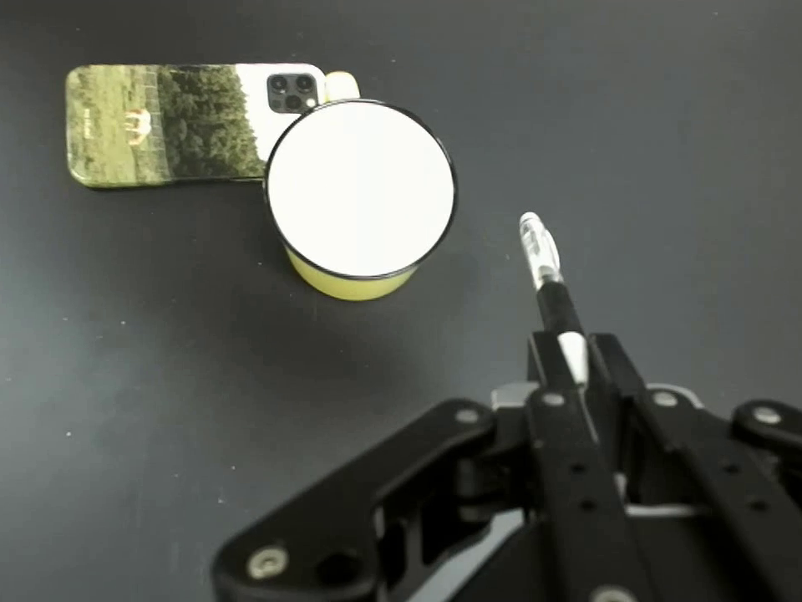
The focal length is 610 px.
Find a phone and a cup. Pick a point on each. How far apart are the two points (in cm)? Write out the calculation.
Phone: at (168, 122), depth ≈ 36.7 cm
Cup: at (361, 172), depth ≈ 30.8 cm
Difference across the image ≈ 13.3 cm
Depth difference = 36.7 - 30.8 = 5.9 cm
Straight-line distance = √(difference across the image² + depth difference²) = √(13.3² + 5.9²) = 14.5 cm
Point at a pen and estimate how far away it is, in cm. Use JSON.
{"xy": [540, 247], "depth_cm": 20.9}
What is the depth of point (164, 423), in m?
0.344
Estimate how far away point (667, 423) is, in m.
0.118
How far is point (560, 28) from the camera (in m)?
0.450
